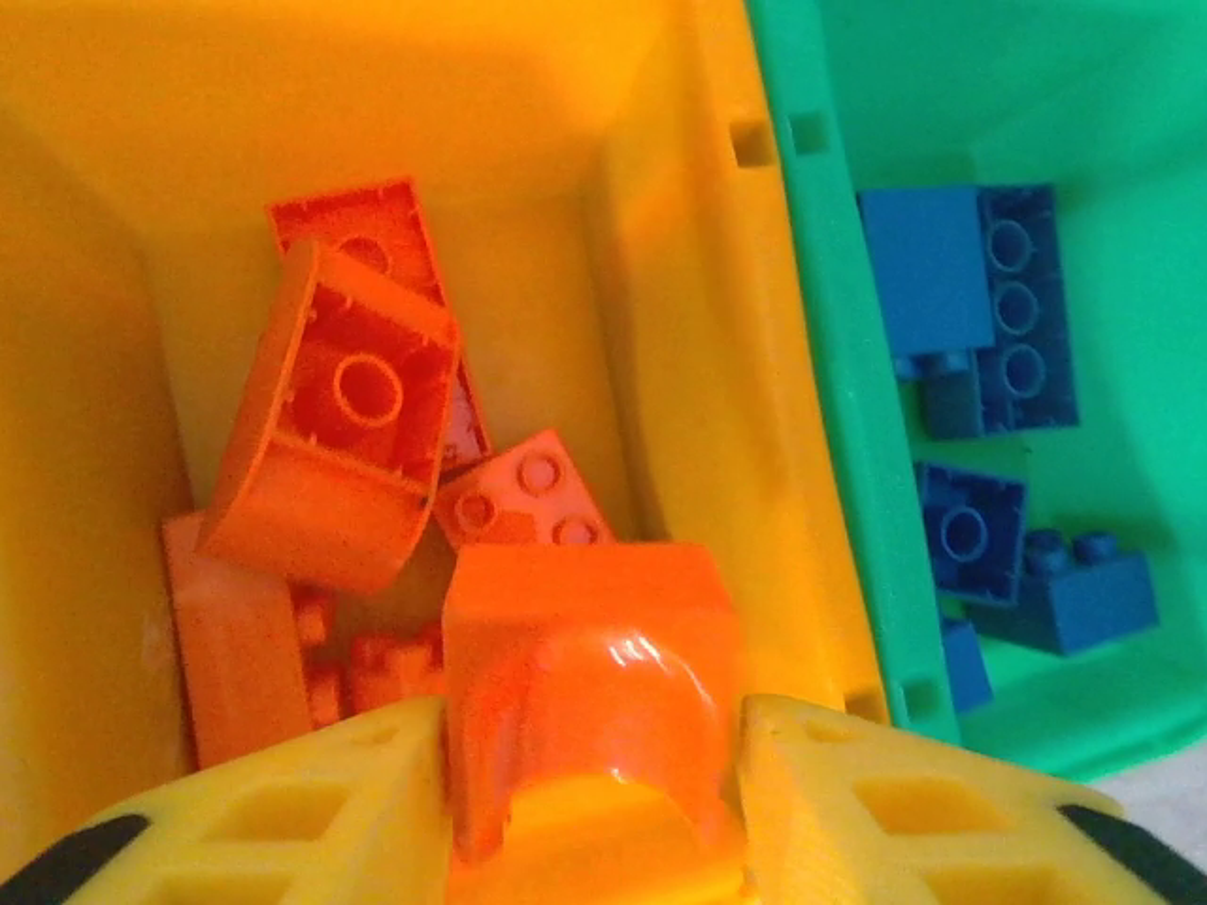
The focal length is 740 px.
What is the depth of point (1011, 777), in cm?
6.7
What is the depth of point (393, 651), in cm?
14.4
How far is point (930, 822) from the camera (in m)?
0.070
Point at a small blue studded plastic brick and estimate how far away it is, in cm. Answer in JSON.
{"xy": [974, 513], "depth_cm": 18.0}
